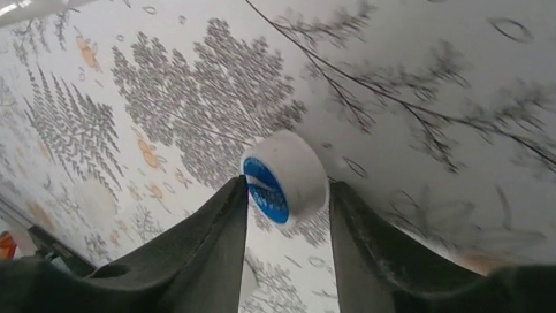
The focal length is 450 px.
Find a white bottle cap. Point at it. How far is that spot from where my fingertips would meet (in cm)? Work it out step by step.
Where the fingertips would meet: at (288, 188), depth ~ 14.9 cm
White bottle cap: at (284, 173), depth ~ 14.0 cm
Ahead = object depth - fingertip depth = 14.0 - 14.9 = -0.9 cm
Right of the fingertips ~ -0.1 cm
Down from the fingertips ~ -0.6 cm
Distance = sqrt(ahead**2 + right**2 + down**2) = sqrt((-0.9)**2 + (-0.1)**2 + (-0.6)**2) = 1.1 cm
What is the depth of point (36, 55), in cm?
27.6
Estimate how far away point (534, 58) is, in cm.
9.1
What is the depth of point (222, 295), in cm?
9.8
